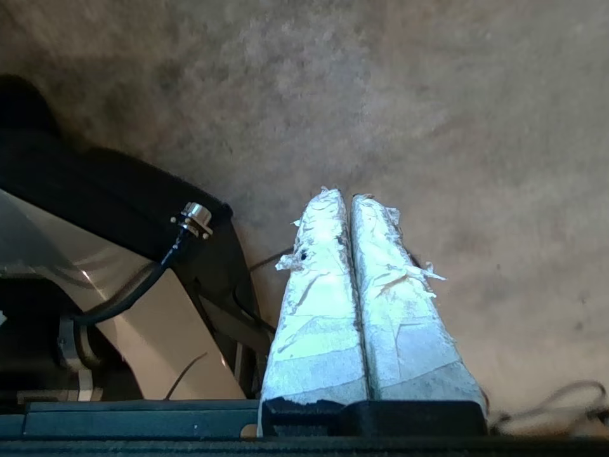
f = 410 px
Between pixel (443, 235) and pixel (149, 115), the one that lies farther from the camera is pixel (443, 235).
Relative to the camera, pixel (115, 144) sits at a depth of 55 centimetres.
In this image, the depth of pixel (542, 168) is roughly 59 centimetres.
